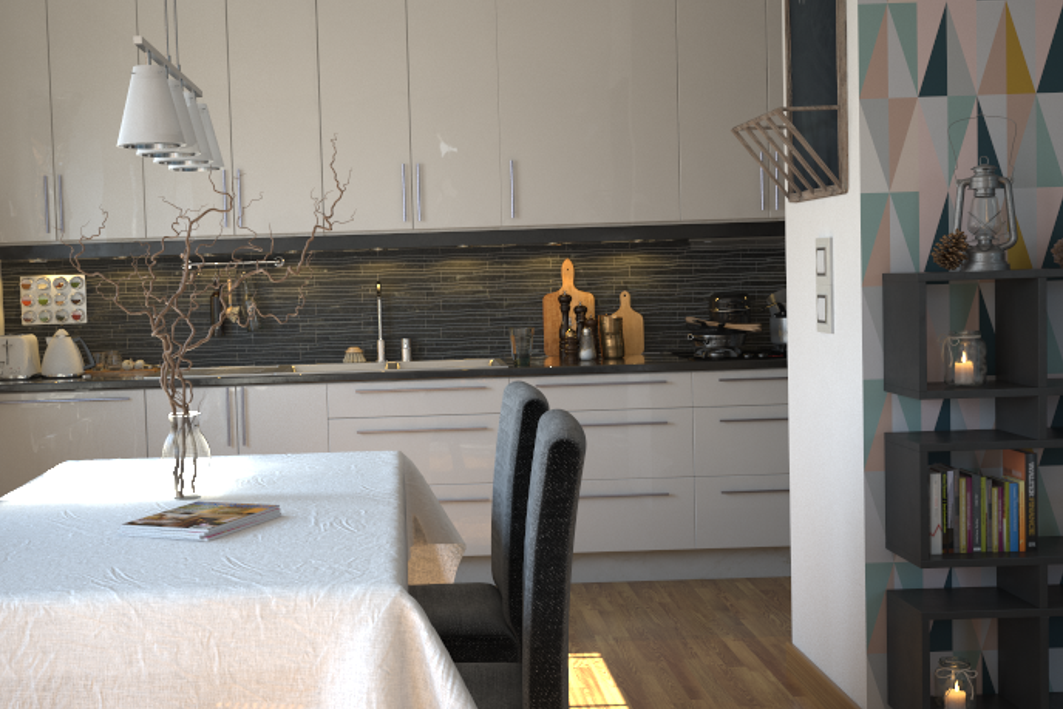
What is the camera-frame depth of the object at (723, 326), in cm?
558.3
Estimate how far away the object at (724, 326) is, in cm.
559.4
